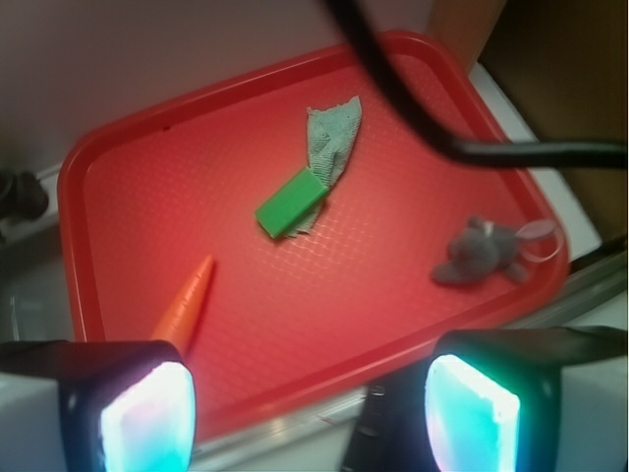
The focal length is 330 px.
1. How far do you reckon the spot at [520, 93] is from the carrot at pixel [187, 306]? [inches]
Approximately 15.1 in.
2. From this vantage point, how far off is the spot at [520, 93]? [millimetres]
Approximately 315 mm.
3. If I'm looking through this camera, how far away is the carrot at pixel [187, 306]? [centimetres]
Approximately 26.4 cm.
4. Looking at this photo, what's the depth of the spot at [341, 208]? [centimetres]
Approximately 29.2 cm.
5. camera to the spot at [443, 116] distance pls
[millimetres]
Approximately 310 mm.
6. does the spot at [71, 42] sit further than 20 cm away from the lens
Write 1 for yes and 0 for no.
1
